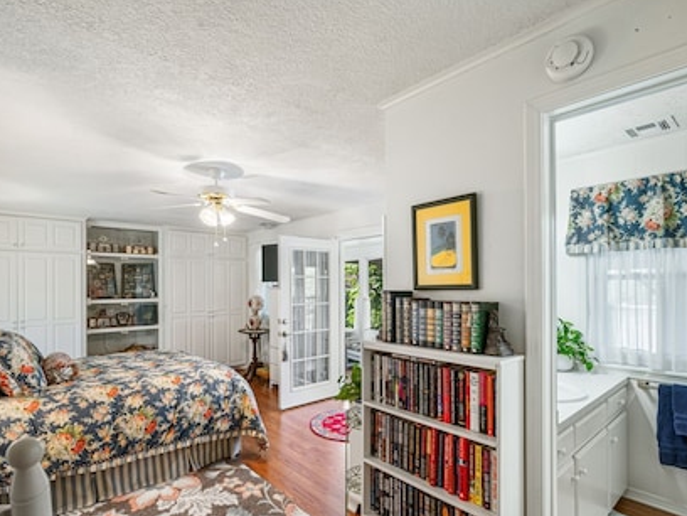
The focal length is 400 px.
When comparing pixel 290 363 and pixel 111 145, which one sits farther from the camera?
pixel 290 363

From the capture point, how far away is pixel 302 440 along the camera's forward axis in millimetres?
3560

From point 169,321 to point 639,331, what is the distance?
5.23 metres

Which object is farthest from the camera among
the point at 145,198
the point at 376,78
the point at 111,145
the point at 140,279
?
the point at 140,279

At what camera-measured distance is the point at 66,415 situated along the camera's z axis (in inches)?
95.7

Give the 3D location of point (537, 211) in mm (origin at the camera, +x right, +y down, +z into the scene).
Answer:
(700, -160, 1470)

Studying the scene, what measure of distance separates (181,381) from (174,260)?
3.05m

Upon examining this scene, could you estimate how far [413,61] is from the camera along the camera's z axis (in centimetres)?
172

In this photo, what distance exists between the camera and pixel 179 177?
330cm

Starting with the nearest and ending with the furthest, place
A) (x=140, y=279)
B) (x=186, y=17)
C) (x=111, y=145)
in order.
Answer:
(x=186, y=17) < (x=111, y=145) < (x=140, y=279)

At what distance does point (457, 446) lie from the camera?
1.50 metres

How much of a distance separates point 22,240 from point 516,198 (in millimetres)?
5240

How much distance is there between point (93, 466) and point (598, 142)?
383 cm

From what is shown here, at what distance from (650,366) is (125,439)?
11.4 feet

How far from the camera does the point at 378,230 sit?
4.44 m

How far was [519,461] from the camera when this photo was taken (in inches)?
56.3

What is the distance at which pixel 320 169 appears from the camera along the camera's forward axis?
3.21 metres

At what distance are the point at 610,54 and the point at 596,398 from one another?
170 centimetres

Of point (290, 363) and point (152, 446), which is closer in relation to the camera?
point (152, 446)

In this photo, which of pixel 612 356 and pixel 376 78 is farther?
pixel 612 356

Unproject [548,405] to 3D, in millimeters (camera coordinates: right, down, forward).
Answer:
(746, 544, 1440)

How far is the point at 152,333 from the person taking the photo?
5.56 m

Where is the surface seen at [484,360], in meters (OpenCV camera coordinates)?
(0.50, 0.37, 1.40)
